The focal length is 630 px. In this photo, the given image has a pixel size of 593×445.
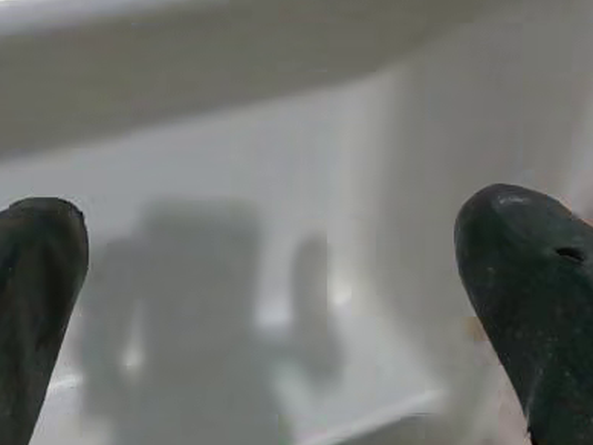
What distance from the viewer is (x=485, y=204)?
0.098 m

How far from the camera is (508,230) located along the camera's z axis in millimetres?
91

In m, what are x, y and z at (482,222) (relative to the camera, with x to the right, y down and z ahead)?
(0.028, 0.000, 0.099)

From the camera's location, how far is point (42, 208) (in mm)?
90

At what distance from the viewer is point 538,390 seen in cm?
8.2

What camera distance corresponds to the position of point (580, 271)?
0.076m

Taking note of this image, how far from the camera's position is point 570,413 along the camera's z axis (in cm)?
7.6

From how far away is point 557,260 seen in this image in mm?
79

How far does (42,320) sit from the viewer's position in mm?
79

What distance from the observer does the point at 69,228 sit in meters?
0.094
